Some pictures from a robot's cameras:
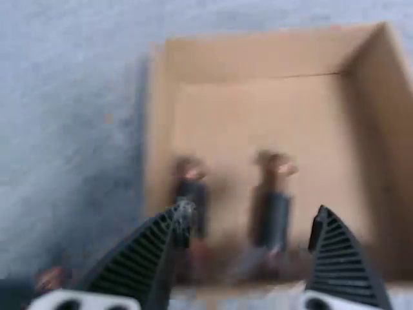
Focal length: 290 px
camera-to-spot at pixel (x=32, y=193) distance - 20.8 cm
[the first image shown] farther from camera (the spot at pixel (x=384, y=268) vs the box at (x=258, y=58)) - the box at (x=258, y=58)
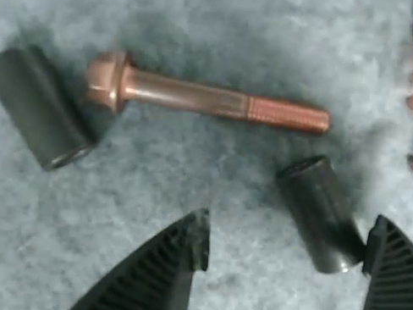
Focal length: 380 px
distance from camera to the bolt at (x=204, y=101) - 11.6 cm
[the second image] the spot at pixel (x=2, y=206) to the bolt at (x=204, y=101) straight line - 7.1 cm
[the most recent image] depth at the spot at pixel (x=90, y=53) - 12.3 cm
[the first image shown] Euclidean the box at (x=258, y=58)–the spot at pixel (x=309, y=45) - 3.5 cm
